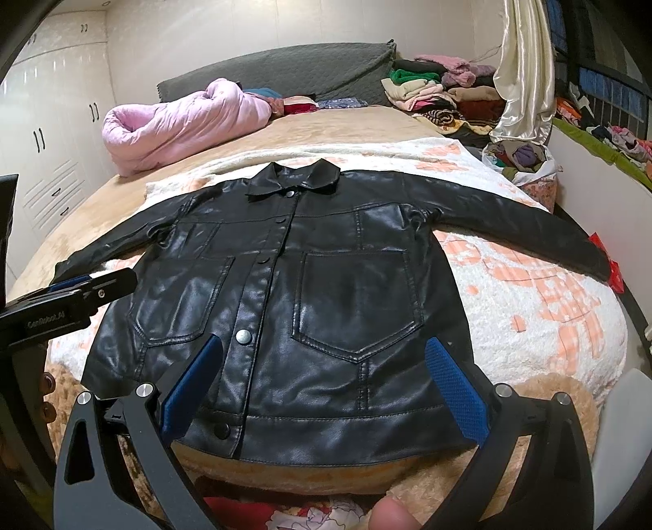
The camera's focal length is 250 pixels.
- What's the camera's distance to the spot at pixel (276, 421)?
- Looks like 6.9in.
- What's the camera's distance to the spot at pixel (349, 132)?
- Looks like 36.4in.
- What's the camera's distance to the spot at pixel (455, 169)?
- Looks like 21.5in.
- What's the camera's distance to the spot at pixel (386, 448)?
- Looks like 5.9in.
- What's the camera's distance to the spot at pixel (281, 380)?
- Looks like 7.9in.
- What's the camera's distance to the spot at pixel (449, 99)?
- Looks like 49.9in.
